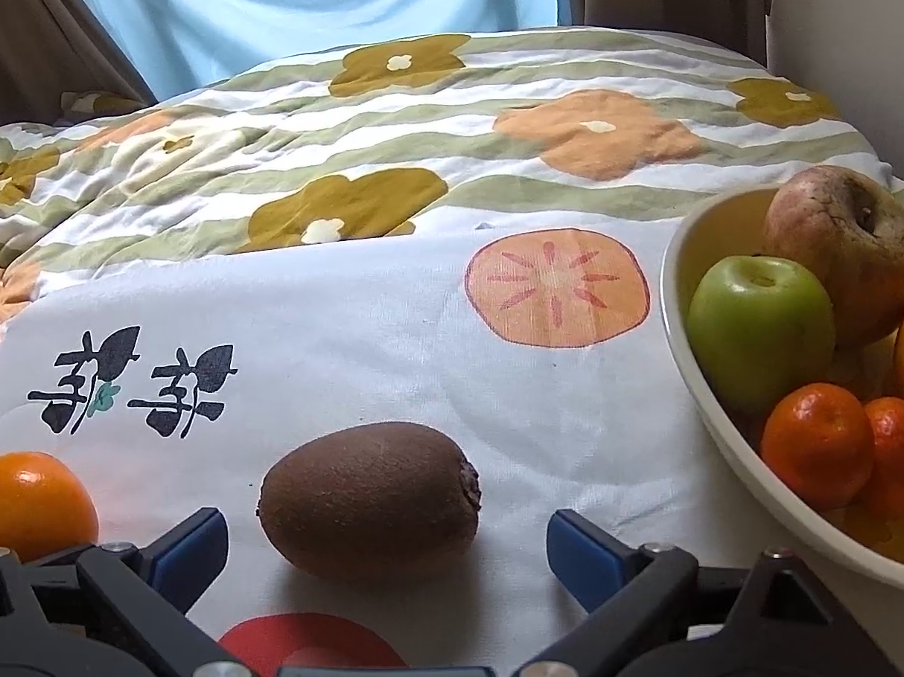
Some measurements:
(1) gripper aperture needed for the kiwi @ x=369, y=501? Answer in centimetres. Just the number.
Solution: 4.5
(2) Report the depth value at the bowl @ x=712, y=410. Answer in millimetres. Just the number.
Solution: 139
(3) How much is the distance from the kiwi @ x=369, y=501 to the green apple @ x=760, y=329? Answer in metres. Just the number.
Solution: 0.127
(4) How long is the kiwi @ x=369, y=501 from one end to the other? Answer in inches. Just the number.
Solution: 2.6
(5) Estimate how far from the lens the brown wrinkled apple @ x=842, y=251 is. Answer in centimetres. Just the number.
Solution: 13.7
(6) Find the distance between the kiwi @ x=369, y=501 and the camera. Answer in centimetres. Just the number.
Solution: 15.0
